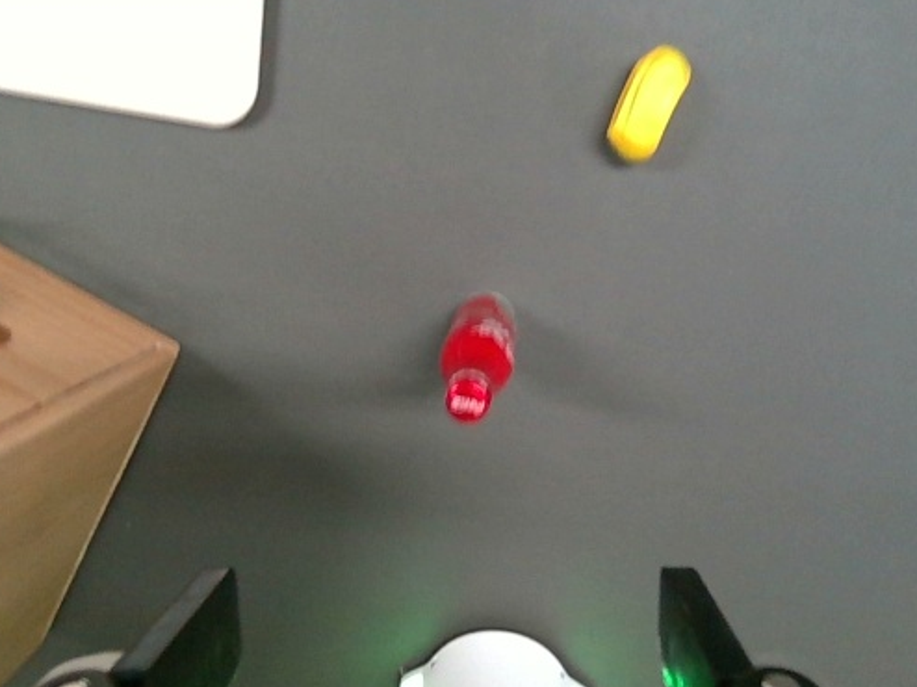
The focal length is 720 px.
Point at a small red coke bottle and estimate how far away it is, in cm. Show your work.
Position in the image: (479, 346)
Edges: (442, 356), (513, 360)
Span in the image = sqrt((513 - 442)^2 + (360 - 356)^2) = 71 px
True span: about 5.0 cm
Depth = focal length * true span / span in the image = 720 * 5.0 / 71 = 50.7 cm
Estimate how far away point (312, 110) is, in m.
0.56
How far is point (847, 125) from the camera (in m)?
0.55
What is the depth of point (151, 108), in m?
0.57
